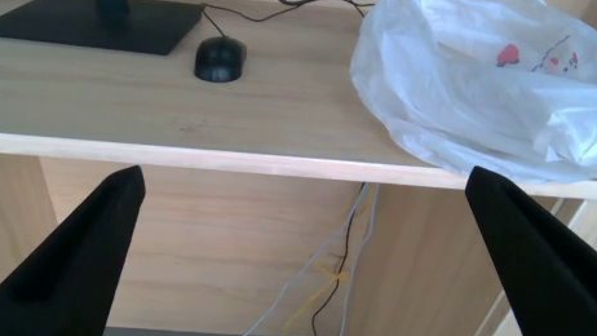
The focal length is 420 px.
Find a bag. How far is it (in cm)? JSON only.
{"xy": [500, 89], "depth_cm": 27.7}
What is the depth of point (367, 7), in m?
0.73
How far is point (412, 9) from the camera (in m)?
0.40
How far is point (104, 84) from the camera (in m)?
0.43
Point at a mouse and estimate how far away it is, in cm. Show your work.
Location: (221, 51)
Opposite edges: (196, 54), (241, 64)
Apparent size = sqrt((241 - 196)^2 + (64 - 54)^2) = 46 px
Real size: about 5.0 cm
Distance = focal length * real size / apparent size = 420 * 5.0 / 46 = 45.7 cm
